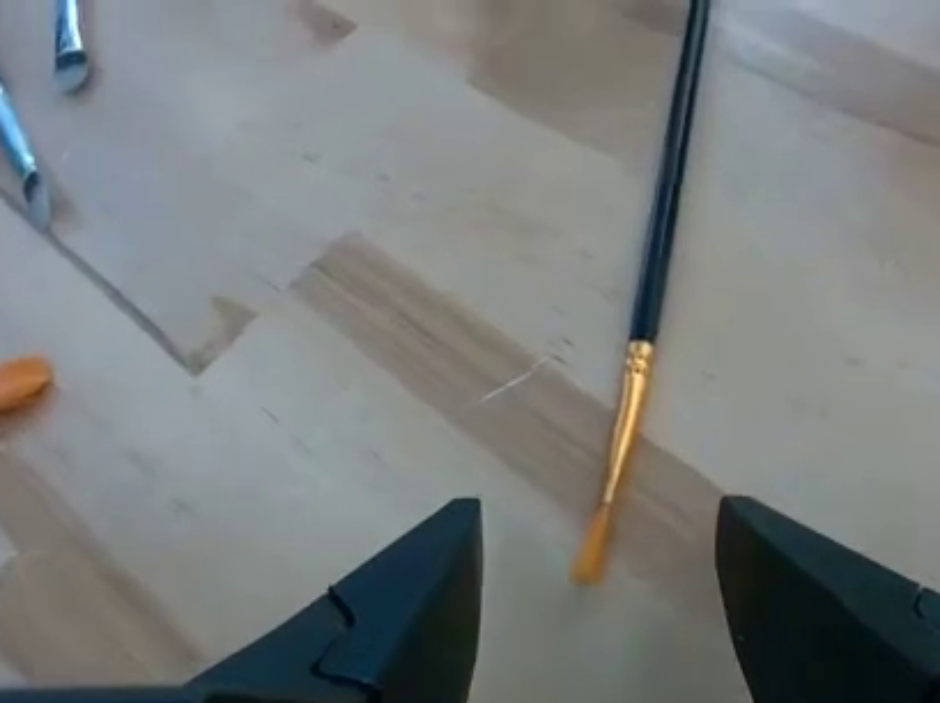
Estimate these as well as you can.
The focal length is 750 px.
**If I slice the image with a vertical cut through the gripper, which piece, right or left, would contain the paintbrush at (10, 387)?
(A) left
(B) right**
A

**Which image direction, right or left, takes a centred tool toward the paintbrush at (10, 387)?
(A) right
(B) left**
B

